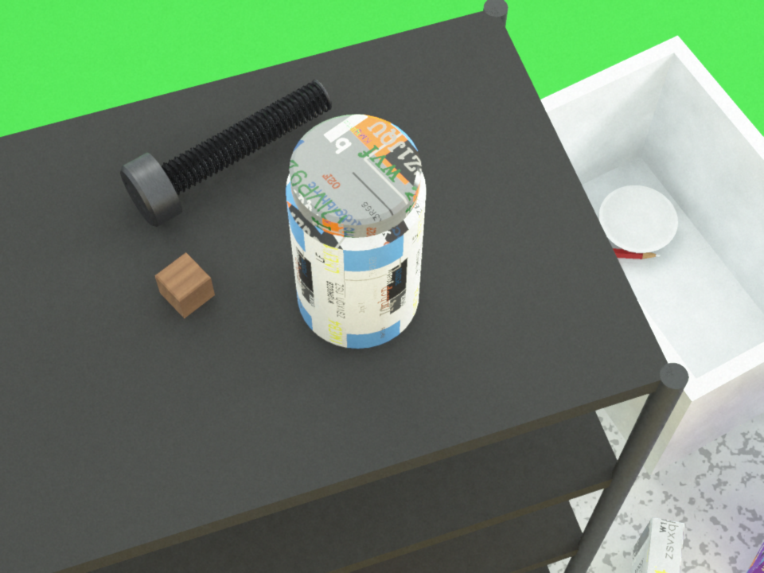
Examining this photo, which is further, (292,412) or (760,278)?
(760,278)

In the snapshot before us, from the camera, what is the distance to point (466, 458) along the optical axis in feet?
2.667

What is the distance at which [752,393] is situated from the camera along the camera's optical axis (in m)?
1.086

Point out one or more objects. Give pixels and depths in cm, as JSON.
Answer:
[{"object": "jar", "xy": [356, 229], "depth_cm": 57.1}, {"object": "bolt", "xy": [216, 153], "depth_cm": 70.7}]

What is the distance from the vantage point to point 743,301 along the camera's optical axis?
122.6 cm

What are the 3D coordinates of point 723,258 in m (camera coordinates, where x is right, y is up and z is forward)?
(0.331, 0.027, 1.241)

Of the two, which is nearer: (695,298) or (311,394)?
(311,394)

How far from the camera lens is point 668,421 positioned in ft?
3.457

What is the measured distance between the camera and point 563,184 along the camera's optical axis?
729 millimetres

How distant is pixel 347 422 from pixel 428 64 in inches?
9.26

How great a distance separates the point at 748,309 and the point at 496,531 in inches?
16.23

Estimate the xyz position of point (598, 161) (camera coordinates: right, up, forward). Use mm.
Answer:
(214, 123, 1264)

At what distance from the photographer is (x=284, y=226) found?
28.15 inches

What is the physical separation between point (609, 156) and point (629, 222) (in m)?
0.069

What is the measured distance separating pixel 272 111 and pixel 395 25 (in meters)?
1.758

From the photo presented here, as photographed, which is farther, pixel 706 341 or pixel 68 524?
pixel 706 341

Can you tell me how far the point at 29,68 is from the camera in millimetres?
2376

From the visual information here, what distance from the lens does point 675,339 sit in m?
1.207
